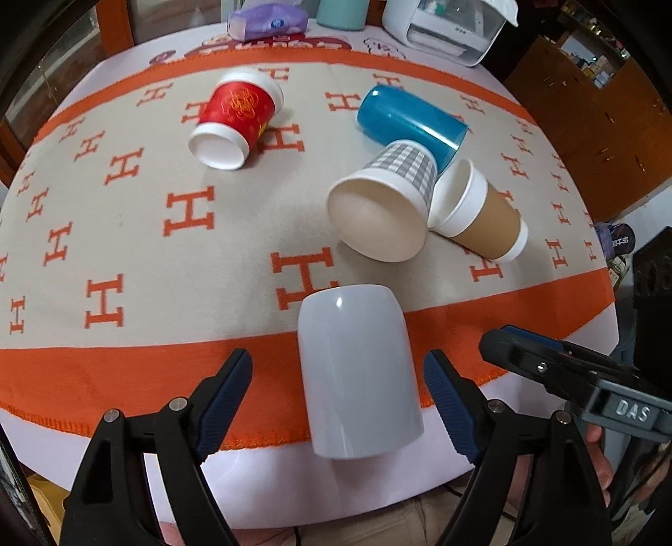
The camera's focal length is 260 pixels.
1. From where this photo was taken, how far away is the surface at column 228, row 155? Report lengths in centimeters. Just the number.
18.1
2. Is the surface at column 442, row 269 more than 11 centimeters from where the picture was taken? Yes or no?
yes
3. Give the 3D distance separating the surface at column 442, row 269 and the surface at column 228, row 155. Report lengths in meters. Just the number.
0.205
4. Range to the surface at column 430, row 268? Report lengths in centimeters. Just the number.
20.7
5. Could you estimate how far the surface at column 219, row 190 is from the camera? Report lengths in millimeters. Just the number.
192
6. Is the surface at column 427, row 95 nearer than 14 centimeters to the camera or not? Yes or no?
no
